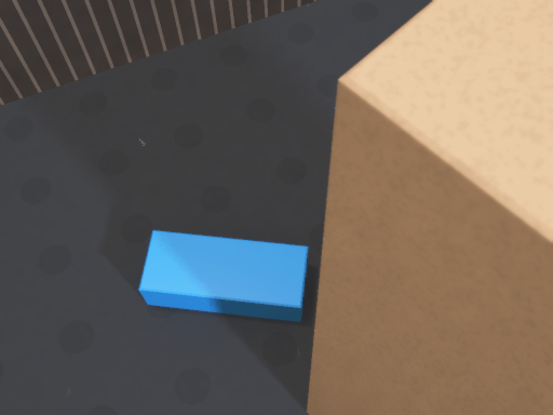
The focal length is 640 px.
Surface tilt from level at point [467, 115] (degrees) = 0
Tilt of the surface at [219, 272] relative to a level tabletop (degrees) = 0
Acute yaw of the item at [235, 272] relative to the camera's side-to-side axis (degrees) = 7
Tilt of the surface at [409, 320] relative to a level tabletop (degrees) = 90
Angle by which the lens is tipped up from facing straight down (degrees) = 28
